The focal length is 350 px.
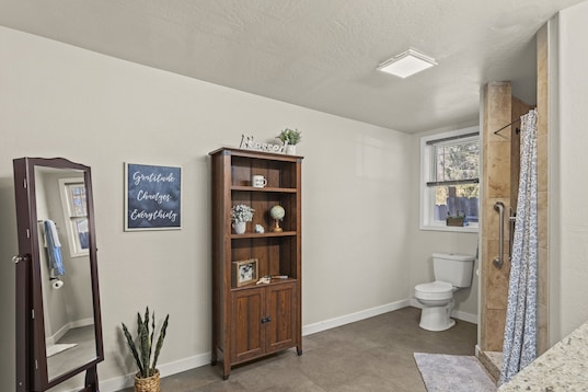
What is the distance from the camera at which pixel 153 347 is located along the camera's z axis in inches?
108

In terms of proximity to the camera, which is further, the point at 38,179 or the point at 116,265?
the point at 116,265

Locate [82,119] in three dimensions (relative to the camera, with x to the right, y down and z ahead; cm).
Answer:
(-146, -52, 249)

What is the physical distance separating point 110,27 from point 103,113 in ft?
2.02

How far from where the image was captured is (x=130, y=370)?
104 inches

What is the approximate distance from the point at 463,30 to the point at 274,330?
266 centimetres

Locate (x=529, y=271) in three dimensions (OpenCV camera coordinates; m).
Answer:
(1.55, 0.49, 2.20)

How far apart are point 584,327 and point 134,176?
2.75 meters

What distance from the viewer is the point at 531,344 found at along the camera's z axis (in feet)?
7.05

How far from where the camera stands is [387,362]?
294 centimetres

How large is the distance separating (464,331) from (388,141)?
2.43m

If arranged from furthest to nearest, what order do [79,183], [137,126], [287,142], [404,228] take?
[404,228]
[287,142]
[137,126]
[79,183]

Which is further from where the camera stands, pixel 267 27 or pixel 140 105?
pixel 140 105

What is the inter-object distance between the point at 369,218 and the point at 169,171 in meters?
2.47

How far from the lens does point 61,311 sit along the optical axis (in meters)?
2.12

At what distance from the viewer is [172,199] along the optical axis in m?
2.83

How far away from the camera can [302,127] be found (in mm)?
3681

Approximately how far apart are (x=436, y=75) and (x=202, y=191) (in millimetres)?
2159

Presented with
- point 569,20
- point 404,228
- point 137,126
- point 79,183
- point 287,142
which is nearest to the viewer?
point 569,20

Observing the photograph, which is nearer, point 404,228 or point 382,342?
point 382,342

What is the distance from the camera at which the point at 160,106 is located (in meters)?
2.81

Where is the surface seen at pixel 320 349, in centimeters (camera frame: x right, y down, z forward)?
(25, 146, 325)

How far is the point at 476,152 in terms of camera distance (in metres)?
4.15
